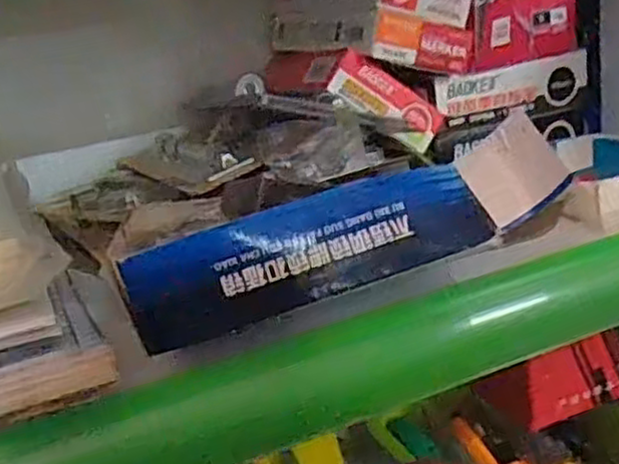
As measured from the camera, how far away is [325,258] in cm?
28.9

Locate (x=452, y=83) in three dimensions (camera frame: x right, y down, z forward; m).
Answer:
(0.094, -0.098, 0.478)

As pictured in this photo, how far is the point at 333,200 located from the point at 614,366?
1.231ft

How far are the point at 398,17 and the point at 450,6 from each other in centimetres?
4.0

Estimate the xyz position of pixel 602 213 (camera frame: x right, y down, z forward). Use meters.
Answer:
(0.160, -0.010, 0.399)

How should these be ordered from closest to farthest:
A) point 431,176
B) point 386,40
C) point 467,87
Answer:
1. point 431,176
2. point 386,40
3. point 467,87

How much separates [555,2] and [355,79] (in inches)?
6.12

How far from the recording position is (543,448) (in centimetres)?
61.9

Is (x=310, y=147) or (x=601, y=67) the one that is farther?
(x=601, y=67)

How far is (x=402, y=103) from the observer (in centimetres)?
45.7

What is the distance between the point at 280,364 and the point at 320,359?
36 millimetres

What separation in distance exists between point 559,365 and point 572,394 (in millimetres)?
29

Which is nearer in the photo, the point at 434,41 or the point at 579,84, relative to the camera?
the point at 434,41

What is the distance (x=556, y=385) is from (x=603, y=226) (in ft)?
0.701

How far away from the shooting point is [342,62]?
43.8 cm

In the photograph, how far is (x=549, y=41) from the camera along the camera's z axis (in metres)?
0.499

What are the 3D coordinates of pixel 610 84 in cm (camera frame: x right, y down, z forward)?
(20.8, -10.2, 50.6)

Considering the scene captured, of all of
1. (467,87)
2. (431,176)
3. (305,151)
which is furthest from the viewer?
(467,87)

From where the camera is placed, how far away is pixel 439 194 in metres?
0.316

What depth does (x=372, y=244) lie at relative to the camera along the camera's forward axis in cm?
29.5

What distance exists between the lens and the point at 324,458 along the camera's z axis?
0.499 m

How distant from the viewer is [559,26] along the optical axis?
49.6 cm

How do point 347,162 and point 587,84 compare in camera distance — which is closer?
point 347,162
